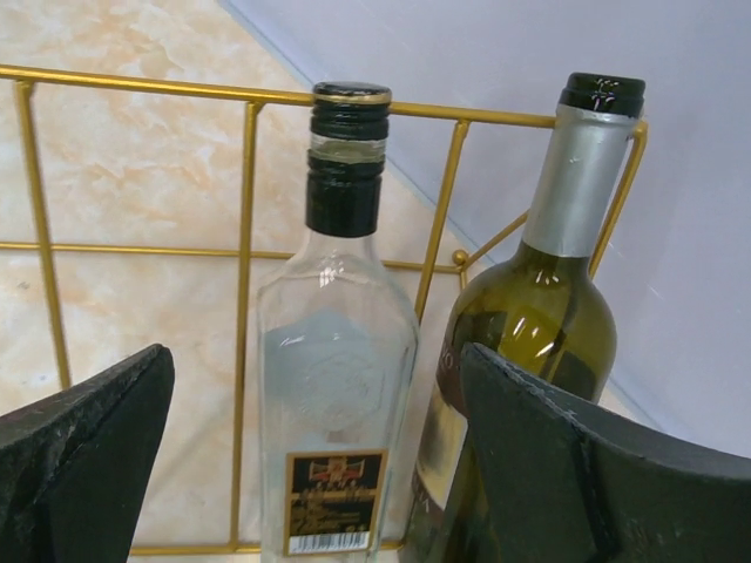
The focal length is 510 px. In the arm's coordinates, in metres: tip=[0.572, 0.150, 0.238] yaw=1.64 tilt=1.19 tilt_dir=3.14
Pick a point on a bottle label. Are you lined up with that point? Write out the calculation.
Bottle label: pixel (335, 477)
Spot straight below the gripper: (293, 380)
Gap right in the picture: about 0.023 m
Gap up in the picture: about -0.039 m
Picture right, in the arm's axes = (cos(yaw), sin(yaw)) = (cos(1.64), sin(1.64)) = (-0.069, 0.998)
Picture up, in the arm's axes = (-sin(yaw), cos(yaw)) = (-0.998, -0.069)
Move = gap right * picture right + gap up * picture up = 0.023 * (-0.069, 0.998) + (-0.039) * (-0.998, -0.069) = (0.037, 0.026) m
Goal = tip + move = (0.572, 0.150) + (0.037, 0.026) = (0.609, 0.176) m
Length of the move = sqrt(0.037^2 + 0.026^2) = 0.045 m
Lined up (within 0.02 m)? 0.045 >= 0.02, so no
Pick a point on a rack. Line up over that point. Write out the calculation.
Rack: pixel (24, 76)
Spot straight below the gripper: (293, 380)
Gap right in the picture: about -0.104 m
Gap up in the picture: about 0.101 m
Picture right, in the arm's axes = (cos(yaw), sin(yaw)) = (cos(1.64), sin(1.64)) = (-0.069, 0.998)
Picture up, in the arm's axes = (-sin(yaw), cos(yaw)) = (-0.998, -0.069)
Move = gap right * picture right + gap up * picture up = -0.104 * (-0.069, 0.998) + 0.101 * (-0.998, -0.069) = (-0.094, -0.111) m
Goal = tip + move = (0.572, 0.150) + (-0.094, -0.111) = (0.478, 0.039) m
Length of the move = sqrt((-0.094)^2 + (-0.111)^2) = 0.145 m
Already lined up (within 0.02 m)? 0.145 >= 0.02, so no
